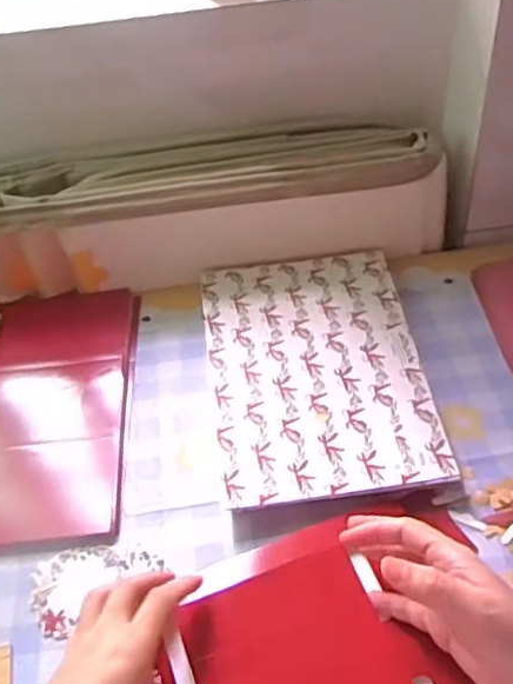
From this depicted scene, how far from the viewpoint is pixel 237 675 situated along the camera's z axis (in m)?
0.44

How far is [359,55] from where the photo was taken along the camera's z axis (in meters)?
1.03

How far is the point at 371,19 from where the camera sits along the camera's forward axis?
3.313 ft

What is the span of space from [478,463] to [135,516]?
0.27 m

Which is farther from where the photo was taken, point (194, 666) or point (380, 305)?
point (380, 305)

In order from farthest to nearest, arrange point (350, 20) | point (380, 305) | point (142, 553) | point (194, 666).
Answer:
1. point (350, 20)
2. point (380, 305)
3. point (142, 553)
4. point (194, 666)

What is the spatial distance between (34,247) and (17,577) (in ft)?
1.00

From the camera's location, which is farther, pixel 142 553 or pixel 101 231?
pixel 101 231

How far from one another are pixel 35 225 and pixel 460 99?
0.41 metres

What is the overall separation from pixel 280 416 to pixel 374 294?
15.9 cm

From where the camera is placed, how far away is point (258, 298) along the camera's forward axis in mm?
662

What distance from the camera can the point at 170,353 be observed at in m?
0.65

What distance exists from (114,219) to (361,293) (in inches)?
9.21

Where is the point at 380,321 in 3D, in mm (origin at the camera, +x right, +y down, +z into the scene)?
(109, -18, 626)

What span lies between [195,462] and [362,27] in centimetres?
73.7

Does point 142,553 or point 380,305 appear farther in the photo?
point 380,305

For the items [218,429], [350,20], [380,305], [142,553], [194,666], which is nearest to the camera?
[194,666]

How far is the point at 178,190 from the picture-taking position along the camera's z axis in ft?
2.12

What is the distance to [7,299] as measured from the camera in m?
0.71

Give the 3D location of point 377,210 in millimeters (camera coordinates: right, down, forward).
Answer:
(116, -127, 682)

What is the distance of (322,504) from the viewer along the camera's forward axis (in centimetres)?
52.4

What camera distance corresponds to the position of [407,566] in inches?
14.83

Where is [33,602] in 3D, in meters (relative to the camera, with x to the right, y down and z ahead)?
(-0.155, 0.181, 0.495)
